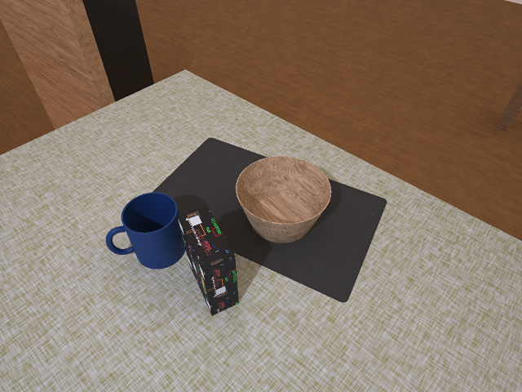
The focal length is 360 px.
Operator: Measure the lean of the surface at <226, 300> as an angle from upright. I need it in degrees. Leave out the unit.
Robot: 0
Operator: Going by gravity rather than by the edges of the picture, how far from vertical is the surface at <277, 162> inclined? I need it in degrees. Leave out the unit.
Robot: 15
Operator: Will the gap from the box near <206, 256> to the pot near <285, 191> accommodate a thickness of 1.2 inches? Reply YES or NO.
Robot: YES.
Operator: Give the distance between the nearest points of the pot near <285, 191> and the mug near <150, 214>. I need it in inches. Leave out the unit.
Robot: 3.9
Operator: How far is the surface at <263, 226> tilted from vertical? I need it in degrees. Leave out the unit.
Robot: 16
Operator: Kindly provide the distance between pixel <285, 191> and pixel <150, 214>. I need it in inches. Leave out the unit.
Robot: 10.2
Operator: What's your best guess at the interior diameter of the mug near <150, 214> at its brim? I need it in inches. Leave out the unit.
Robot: 3.2
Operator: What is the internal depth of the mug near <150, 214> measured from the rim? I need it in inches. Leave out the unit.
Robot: 3.6
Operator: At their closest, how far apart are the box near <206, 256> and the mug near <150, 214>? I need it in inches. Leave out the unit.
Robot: 0.9
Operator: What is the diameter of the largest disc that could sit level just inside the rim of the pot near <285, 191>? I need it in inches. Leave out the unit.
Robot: 6.3
